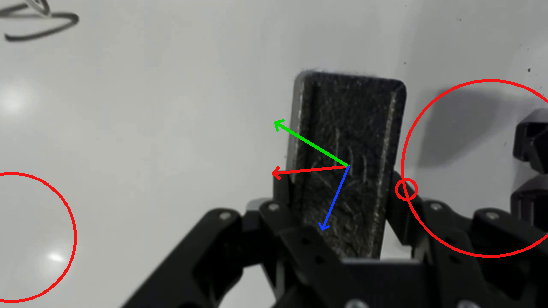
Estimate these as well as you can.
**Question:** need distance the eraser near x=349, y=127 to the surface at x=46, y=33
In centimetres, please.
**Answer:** about 21.3 centimeters

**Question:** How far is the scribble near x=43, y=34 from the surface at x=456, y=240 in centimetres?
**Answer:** about 26.7 centimeters

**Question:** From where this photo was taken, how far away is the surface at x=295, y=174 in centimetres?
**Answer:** about 15.2 centimeters

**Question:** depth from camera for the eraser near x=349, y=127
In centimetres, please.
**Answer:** about 15.1 centimeters

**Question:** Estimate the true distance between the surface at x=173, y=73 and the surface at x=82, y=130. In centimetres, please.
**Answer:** about 7.7 centimeters

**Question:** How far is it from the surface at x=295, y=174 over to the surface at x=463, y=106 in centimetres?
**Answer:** about 17.8 centimeters

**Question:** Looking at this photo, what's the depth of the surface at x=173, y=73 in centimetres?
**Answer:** about 22.3 centimeters

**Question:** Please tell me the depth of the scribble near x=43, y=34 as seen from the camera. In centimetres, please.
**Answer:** about 21.4 centimeters

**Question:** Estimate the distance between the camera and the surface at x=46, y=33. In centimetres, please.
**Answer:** about 21.4 centimeters

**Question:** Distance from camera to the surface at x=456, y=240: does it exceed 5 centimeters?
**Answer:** yes

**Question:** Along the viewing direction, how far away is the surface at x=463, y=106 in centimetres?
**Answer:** about 25.0 centimeters

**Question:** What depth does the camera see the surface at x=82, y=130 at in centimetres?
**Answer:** about 22.4 centimeters

